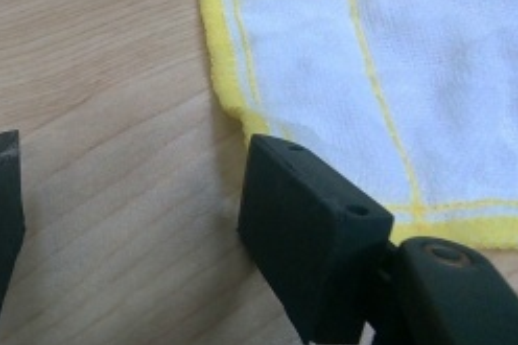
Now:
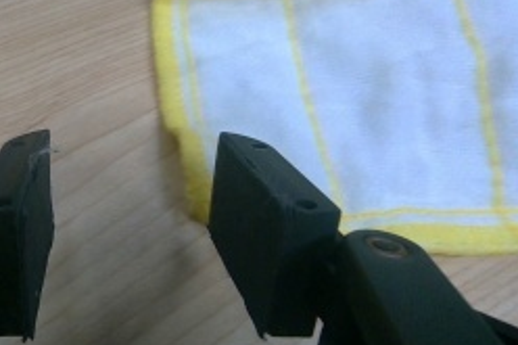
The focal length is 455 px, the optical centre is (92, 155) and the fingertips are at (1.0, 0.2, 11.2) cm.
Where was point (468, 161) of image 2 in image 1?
out of view
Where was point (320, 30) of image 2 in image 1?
[387, 6]
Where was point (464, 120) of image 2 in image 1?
out of view
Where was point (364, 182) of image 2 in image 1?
[444, 171]
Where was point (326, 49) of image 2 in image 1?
[394, 26]
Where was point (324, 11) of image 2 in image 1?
out of view
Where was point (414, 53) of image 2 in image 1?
[496, 30]
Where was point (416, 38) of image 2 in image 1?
[498, 14]
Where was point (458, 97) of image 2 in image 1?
out of view
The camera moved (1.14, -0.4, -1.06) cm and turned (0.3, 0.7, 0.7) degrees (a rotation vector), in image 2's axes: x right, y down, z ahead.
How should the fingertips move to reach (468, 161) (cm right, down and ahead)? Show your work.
Match in image 1: out of view, so can't triangulate
Depth: about 12.3 cm
Right of the camera = (x - centre x) * depth / focal length = (468 - 92) * 12.3 / 455 = 10.2 cm
Down from the camera = (y - centre y) * depth / focal length = (161 - 155) * 12.3 / 455 = 0.2 cm
From the fingertips = (right, down, depth) - fingertips = (10.2, 0.2, 12.3) - (1.0, 0.2, 11.2) = (9.2, 0.0, 1.1) cm
Between the fingers? no
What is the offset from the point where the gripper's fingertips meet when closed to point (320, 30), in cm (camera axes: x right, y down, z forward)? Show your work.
Match in image 1: (387, 6)
Lens distortion: small
Corrected for the turn = (387, 6) rotated by (-0.3, -0.7, -0.7) degrees = (377, 6)
Shift in x = 377 - 320 = 57 px
Pixels from centre = 377 - 92 = 285 px
Depth = (focal length * move right - pixels from centre * move ahead) / shift = (455 * 1.14 - 285 * (-1.06)) / 57 = (518.7 - (-302.1)) / 57 = 820.8 / 57 = 14.4 cm
Right of the camera = (x - centre x) * depth / focal length = (320 - 92) * 14.4 / 455 = 7.2 cm
Down from the camera = (y - centre y) * depth / focal length = (30 - 155) * 14.4 / 455 = -4.0 cm
From the fingertips = (right, down, depth) - fingertips = (7.2, -4.0, 14.4) - (1.0, 0.2, 11.2) = (6.2, -4.2, 3.2) cm
Between the fingers? no
